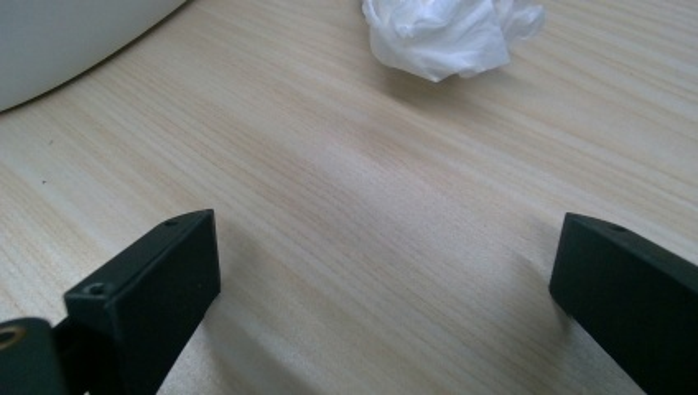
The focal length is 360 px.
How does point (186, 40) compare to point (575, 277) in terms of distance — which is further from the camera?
point (186, 40)

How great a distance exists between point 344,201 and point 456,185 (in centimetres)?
3.6

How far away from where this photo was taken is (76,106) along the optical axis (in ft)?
0.419

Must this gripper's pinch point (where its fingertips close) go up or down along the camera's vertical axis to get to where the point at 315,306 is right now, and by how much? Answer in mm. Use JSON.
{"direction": "down", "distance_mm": 23}

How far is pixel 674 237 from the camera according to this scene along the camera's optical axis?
0.104 metres

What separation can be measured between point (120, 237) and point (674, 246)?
161 mm

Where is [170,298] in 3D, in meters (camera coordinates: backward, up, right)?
(-0.063, -0.018, -0.032)

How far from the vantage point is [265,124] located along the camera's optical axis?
0.124 m

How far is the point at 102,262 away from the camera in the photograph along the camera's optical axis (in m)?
0.100

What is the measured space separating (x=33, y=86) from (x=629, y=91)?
21.3 centimetres

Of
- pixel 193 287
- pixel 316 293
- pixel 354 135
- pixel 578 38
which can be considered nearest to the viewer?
pixel 193 287

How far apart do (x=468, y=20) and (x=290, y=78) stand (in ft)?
0.216

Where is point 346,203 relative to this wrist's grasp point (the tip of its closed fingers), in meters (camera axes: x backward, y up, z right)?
(0.003, 0.005, -0.009)

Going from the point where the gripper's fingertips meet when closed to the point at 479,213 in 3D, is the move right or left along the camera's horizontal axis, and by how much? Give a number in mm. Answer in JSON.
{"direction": "right", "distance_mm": 31}

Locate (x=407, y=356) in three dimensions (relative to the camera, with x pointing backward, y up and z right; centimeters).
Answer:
(-9.0, -4.0, 1.5)

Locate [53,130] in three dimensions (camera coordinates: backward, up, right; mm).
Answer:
(-123, 23, -102)

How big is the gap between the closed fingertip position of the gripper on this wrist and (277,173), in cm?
3.5

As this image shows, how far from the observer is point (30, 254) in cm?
10.2

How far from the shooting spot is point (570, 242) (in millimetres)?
77

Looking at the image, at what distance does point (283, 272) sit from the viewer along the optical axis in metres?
0.099

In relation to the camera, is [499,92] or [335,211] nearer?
[335,211]

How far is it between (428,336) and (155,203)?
89 millimetres

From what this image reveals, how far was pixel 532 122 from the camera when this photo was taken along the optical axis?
124 millimetres

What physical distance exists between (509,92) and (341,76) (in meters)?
0.062

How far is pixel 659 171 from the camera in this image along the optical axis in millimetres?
114

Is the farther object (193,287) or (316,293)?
(316,293)

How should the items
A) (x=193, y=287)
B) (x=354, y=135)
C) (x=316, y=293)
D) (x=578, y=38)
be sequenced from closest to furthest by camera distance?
(x=193, y=287), (x=316, y=293), (x=354, y=135), (x=578, y=38)
